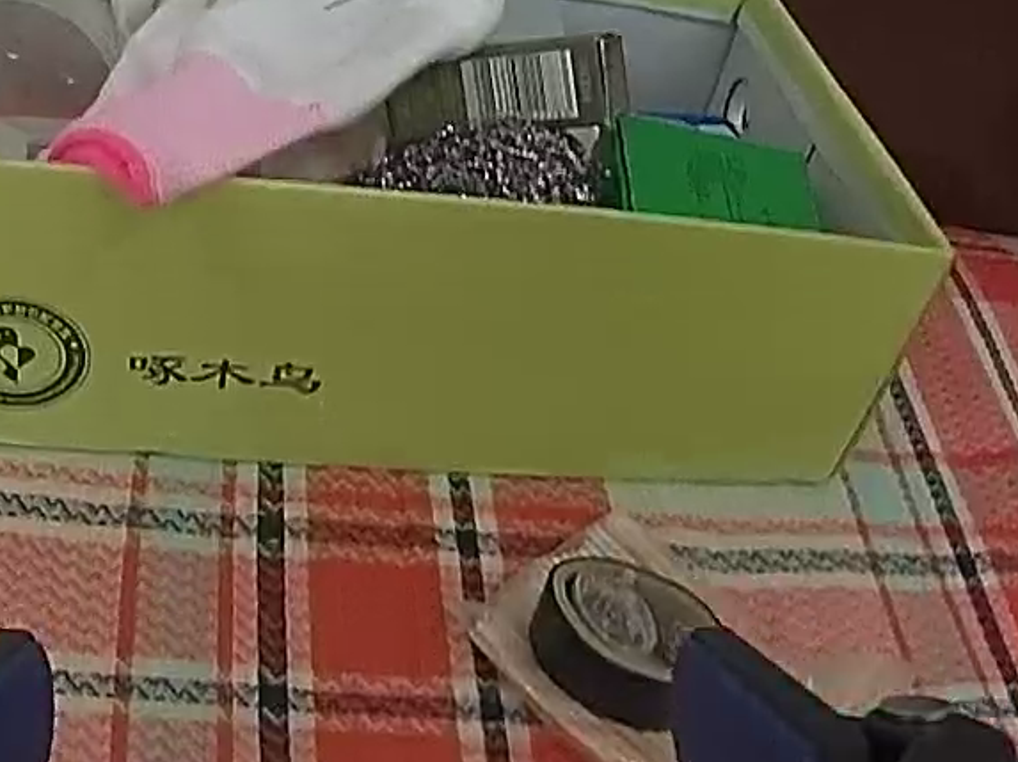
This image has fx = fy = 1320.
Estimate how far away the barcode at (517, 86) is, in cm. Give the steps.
Actual span ~ 2.9 cm
Edges: (462, 88), (576, 85)
Span in the image = sqrt((576 - 462)**2 + (88 - 85)**2) = 114 px
Depth = focal length * actual span / span in the image = 1320 * 2.9 / 114 = 33.6 cm
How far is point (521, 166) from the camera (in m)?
0.316
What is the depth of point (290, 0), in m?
0.342
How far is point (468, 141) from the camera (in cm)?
31.7
